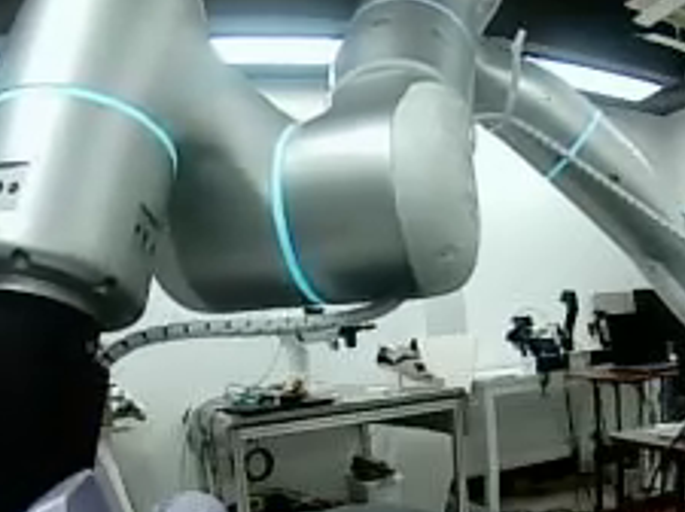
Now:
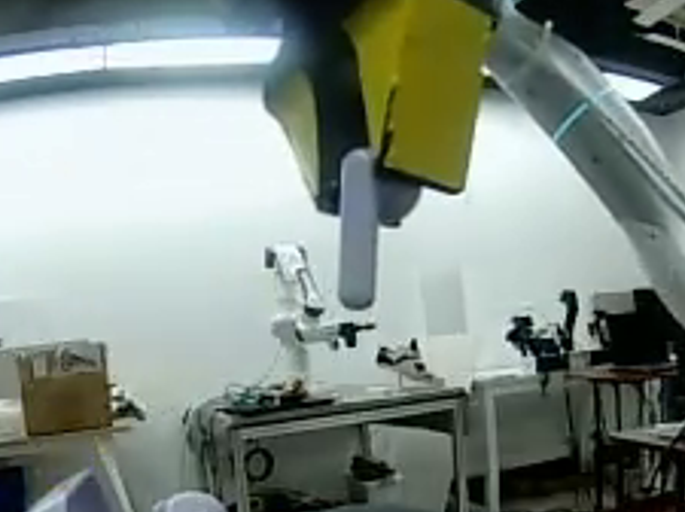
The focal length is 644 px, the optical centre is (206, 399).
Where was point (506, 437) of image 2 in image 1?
[506, 437]
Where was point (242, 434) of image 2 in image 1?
[241, 434]
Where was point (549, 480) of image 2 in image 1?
[549, 479]
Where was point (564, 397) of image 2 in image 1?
[564, 397]
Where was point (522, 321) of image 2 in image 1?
[521, 321]
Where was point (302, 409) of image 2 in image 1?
[302, 409]
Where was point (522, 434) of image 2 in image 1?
[521, 434]
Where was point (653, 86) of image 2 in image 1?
[652, 87]
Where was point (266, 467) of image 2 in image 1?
[266, 467]
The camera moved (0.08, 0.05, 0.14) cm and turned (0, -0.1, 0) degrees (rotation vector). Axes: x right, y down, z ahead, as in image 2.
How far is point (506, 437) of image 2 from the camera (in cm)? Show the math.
In image 1: (506, 437)
Lens distortion: too large to triangulate
Depth by eye ≈ 330.6 cm
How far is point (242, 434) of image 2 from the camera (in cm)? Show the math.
In image 1: (241, 434)
Lens distortion: small
Corrected for the turn = (241, 434) rotated by (0, 0.1, 0) degrees = (242, 434)
Shift in x = 242 - 242 = 0 px, too small to triangulate
Depth by eye ≈ 230.8 cm
